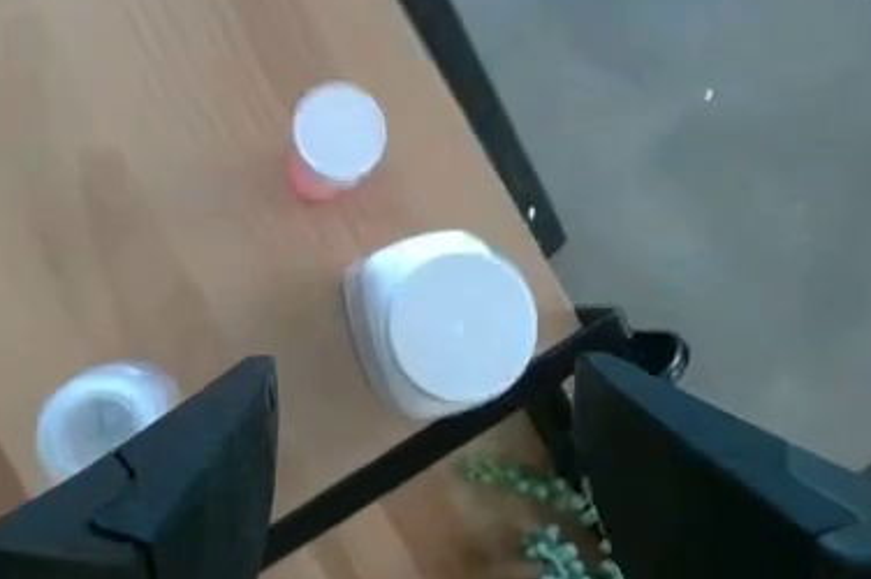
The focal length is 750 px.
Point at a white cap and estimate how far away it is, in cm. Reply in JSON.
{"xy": [334, 140], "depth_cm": 20.9}
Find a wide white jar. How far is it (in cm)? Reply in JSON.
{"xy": [438, 323], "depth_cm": 18.4}
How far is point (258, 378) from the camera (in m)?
0.095
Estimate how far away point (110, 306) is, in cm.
25.5
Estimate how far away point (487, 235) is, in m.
0.279
